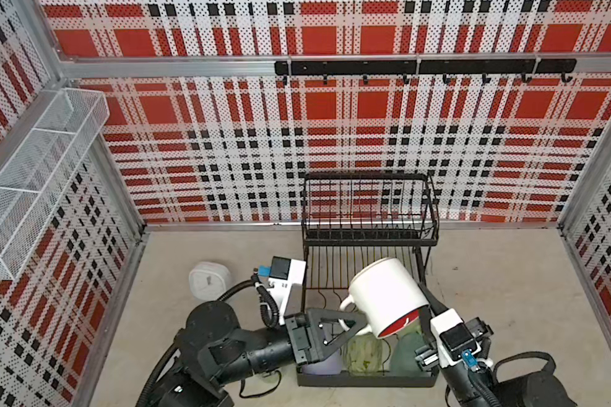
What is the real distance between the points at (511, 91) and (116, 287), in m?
1.054
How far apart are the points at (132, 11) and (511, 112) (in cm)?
80.8
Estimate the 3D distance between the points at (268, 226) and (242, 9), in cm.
57.8
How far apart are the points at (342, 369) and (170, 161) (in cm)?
66.6
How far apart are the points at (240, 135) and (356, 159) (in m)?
0.287
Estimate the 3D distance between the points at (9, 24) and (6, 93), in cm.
12.6
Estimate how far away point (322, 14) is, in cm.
85.5
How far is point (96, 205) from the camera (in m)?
1.089
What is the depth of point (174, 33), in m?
0.882
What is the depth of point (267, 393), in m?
0.607
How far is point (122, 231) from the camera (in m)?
1.219
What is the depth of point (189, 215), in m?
1.268
